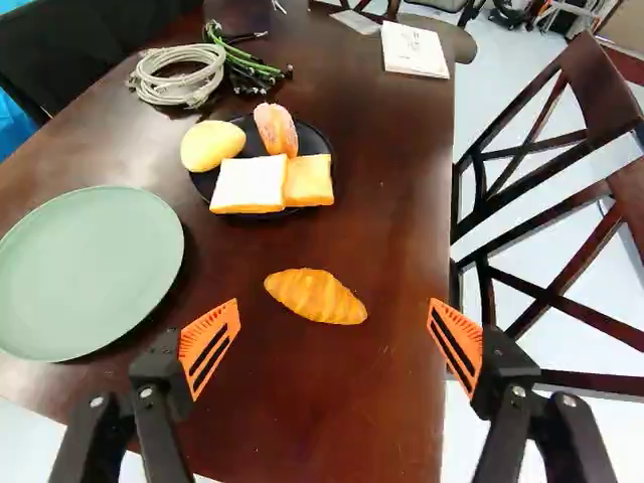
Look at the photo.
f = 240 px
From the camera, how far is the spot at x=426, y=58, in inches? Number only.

25.8

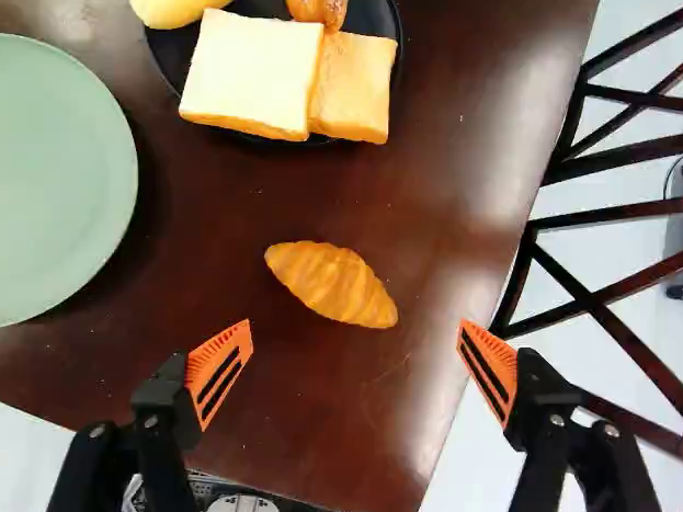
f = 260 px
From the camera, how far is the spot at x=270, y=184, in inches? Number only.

10.6

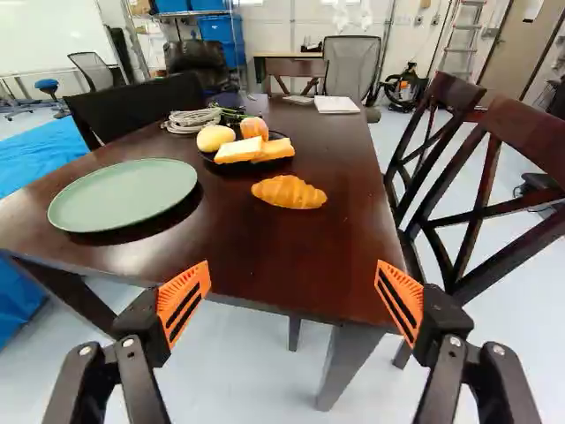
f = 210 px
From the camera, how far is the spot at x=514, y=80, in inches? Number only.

139.3

